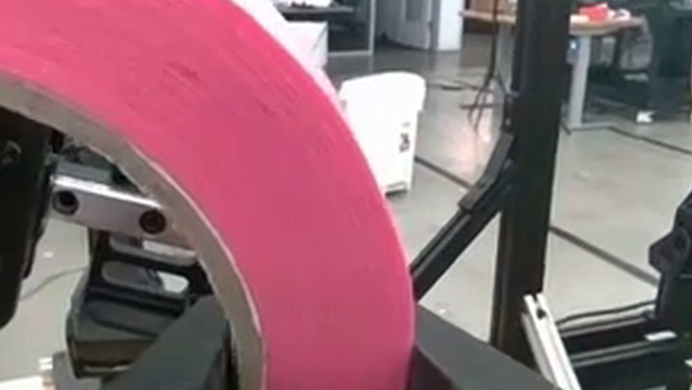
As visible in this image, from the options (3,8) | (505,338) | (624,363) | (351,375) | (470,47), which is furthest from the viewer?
(470,47)

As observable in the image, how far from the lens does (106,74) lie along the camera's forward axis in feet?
0.24

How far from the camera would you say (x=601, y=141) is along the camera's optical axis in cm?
508.7

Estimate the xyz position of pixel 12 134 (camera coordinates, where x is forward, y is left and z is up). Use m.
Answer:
(0.141, 0.067, 0.012)

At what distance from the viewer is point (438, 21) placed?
17.731 ft

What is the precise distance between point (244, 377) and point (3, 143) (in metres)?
0.08

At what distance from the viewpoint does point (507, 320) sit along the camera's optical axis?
717mm

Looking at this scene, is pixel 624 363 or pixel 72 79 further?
pixel 624 363

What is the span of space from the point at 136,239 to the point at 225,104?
0.350ft

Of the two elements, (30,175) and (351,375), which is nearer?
(351,375)

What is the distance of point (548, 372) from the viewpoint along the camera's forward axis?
0.69 m

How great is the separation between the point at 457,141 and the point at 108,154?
15.289ft

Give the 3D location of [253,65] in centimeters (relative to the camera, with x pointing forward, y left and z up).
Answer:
(7.4, 1.0, 1.3)

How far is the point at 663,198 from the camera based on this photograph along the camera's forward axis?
4.04m

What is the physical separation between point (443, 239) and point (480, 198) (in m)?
0.05

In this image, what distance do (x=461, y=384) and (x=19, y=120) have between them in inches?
4.14

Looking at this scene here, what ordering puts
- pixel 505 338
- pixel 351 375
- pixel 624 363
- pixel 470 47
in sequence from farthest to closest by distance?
pixel 470 47 → pixel 624 363 → pixel 505 338 → pixel 351 375

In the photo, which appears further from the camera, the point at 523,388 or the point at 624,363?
the point at 624,363

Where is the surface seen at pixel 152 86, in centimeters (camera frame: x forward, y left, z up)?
(7.3, 2.0, 1.1)

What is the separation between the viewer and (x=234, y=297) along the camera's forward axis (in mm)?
83

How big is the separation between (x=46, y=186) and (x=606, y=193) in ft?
13.58

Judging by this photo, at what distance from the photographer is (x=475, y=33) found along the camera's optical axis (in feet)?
18.70

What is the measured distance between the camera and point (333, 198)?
8.1 cm
